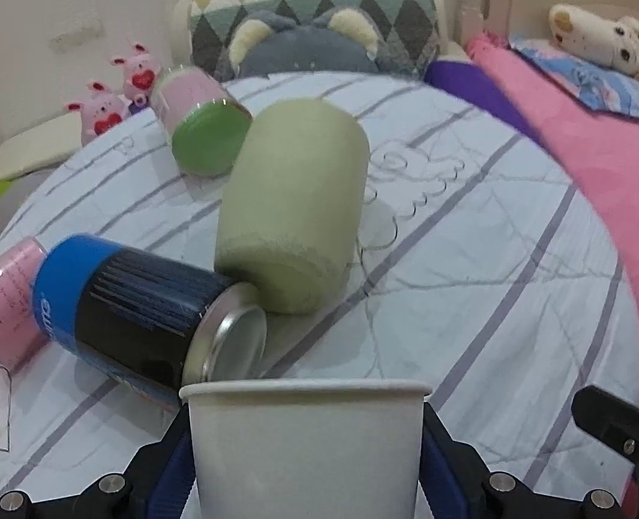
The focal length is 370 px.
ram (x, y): not in frame
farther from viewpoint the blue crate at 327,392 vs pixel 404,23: not in the image
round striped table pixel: 492,303
